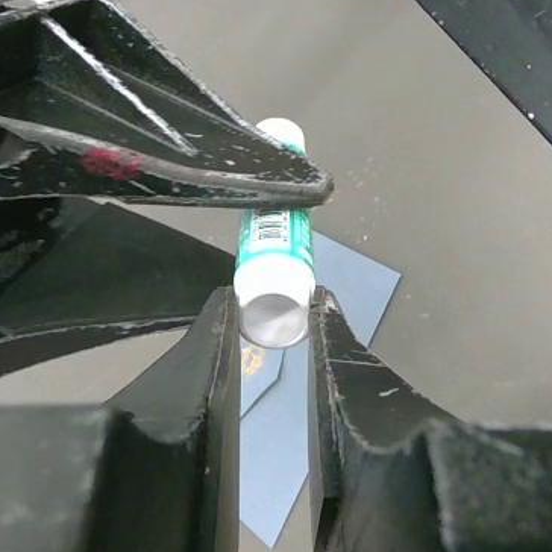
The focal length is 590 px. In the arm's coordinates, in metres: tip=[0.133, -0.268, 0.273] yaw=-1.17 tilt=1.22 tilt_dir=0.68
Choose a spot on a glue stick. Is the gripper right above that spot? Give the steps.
Glue stick: at (273, 263)
Where the gripper would land: (550, 350)
Error right in the picture ≈ 0.011 m, after correcting for the viewing angle (in raw pixels, the point is left of the landing spot)
Error up in the picture ≈ 0.007 m
Picture right, in the arm's axes = (cos(yaw), sin(yaw)) = (cos(-1.17), sin(-1.17)) = (0.390, -0.921)
Picture up, in the arm's axes = (-sin(yaw), cos(yaw)) = (0.921, 0.390)
Move = error right * picture right + error up * picture up = 0.011 * (0.390, -0.921) + 0.007 * (0.921, 0.390) = (0.011, -0.007) m
New position = tip + move = (0.133, -0.268) + (0.011, -0.007) = (0.144, -0.275) m
Length of the move = sqrt(0.011^2 + (-0.007)^2) = 0.013 m
Lined up (within 0.02 m)? 0.013 < 0.02, so yes
